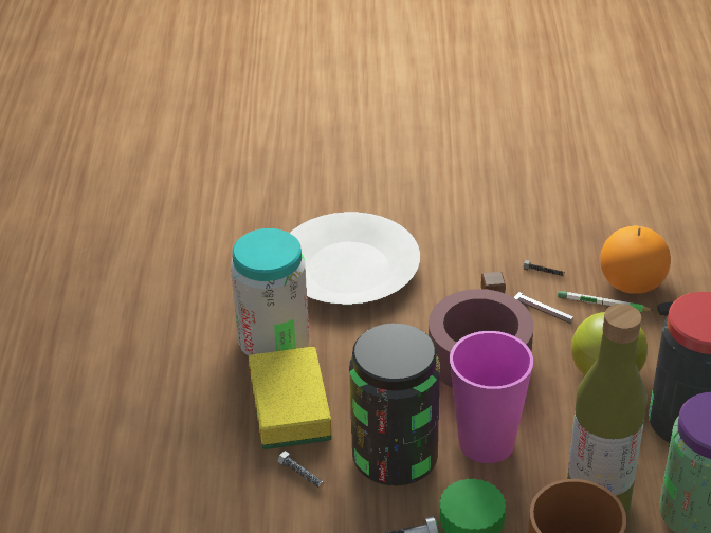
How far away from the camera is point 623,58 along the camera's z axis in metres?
1.892

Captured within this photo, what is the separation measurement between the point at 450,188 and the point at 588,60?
1.119 feet

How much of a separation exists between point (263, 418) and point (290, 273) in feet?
0.478

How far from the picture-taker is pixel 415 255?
1559mm

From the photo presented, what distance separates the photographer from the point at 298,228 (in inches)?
62.93

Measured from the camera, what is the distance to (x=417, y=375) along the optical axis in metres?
1.243

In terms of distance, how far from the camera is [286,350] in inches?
56.32

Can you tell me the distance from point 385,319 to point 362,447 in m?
0.229

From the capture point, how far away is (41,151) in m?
1.760

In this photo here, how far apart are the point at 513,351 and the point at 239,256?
287 mm

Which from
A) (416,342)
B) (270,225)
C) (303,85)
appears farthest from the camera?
(303,85)

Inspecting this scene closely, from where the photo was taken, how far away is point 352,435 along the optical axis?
4.341 ft

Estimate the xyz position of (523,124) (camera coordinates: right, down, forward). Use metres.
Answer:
(0.211, -0.179, 1.781)

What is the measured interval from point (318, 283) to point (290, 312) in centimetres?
13.6

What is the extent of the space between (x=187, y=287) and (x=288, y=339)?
0.569 feet

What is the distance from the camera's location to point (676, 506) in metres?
1.255

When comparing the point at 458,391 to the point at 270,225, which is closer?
the point at 458,391

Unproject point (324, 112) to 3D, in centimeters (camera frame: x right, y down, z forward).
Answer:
(-4.0, -19.8, 181.1)

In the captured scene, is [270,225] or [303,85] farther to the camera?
[303,85]

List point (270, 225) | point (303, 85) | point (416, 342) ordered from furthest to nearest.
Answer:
point (303, 85), point (270, 225), point (416, 342)

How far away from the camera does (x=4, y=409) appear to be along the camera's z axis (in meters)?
1.417

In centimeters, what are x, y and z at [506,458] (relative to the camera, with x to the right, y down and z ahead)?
(14.5, 18.4, 135.4)
